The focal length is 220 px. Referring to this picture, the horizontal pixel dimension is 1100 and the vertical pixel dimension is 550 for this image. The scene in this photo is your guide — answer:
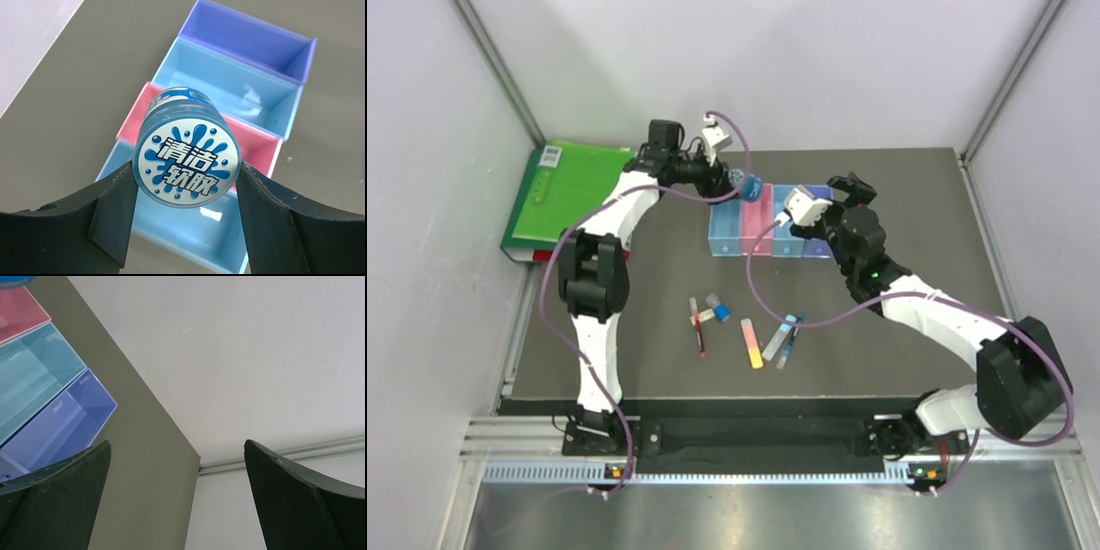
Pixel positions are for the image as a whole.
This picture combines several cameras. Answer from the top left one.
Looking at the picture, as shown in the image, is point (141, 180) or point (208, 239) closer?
point (141, 180)

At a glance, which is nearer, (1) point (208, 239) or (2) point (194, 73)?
(1) point (208, 239)

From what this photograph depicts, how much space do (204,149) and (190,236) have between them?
7.75 inches

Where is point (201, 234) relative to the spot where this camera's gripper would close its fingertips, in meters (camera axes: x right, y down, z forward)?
(0.019, 0.104, 0.132)

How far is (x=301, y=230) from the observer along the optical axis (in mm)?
61

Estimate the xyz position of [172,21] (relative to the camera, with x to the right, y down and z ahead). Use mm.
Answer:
(-21, -197, 377)

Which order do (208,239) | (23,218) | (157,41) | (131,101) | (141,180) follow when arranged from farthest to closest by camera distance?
(157,41) → (131,101) → (208,239) → (141,180) → (23,218)

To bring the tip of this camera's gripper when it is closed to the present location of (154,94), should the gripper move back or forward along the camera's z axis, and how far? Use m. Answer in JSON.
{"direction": "forward", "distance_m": 0.120}

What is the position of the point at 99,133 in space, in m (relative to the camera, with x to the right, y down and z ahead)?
(-0.121, -0.005, 0.312)

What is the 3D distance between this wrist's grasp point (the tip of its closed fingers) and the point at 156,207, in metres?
0.159

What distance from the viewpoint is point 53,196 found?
28.5cm

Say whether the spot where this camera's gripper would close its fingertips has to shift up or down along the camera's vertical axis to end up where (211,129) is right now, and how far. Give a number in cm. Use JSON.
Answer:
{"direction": "up", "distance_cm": 2.3}

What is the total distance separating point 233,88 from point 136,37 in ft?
0.592

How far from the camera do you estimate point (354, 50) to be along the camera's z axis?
383 millimetres

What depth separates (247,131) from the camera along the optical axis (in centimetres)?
26.1

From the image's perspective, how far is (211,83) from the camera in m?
0.338

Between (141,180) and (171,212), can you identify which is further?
(171,212)

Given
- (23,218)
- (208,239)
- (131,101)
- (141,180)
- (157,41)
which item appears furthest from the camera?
(157,41)

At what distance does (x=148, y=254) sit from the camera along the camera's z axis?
27.3 cm

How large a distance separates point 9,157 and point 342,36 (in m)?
0.563

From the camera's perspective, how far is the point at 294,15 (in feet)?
1.306

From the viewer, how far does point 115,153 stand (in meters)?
0.236

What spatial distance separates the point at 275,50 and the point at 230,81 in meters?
0.084

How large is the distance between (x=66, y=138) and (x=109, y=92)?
90 mm

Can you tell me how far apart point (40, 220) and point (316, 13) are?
509 millimetres

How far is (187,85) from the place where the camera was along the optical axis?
337 mm

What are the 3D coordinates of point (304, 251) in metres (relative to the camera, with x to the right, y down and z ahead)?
(0.033, 0.032, 0.061)
